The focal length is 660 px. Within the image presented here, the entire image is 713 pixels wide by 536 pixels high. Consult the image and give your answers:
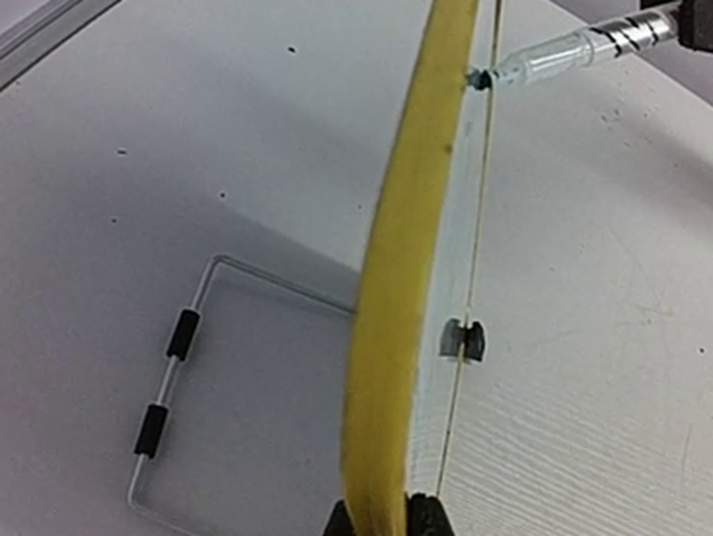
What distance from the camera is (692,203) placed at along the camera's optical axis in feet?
1.861

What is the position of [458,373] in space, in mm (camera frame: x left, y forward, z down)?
(-62, 403, 65)

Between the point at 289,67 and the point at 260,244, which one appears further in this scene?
the point at 289,67

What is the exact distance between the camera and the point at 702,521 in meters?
0.394

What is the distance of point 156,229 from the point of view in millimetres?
392

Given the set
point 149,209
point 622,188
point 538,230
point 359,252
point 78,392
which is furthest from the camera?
point 622,188

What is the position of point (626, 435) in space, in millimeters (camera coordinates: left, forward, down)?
(-178, 413, 116)

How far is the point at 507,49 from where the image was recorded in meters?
0.600

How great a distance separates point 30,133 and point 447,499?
343mm

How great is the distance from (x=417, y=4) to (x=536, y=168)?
206 mm

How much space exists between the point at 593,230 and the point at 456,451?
8.96 inches

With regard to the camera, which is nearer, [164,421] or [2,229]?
[164,421]

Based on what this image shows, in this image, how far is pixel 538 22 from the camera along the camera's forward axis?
2.123 feet

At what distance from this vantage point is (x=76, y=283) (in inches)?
14.09

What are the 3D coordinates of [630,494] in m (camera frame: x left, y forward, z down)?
(-0.174, 0.391, 0.151)

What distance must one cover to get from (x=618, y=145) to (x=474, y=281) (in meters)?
0.242

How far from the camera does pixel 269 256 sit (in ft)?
1.335

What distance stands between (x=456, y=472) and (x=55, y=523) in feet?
0.717

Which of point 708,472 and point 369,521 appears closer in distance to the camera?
point 369,521

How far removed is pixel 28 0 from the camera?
1.493 feet

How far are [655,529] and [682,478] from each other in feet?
0.155

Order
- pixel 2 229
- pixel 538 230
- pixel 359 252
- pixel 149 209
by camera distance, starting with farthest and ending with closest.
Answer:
pixel 538 230
pixel 359 252
pixel 149 209
pixel 2 229

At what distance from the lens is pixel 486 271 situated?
0.451m
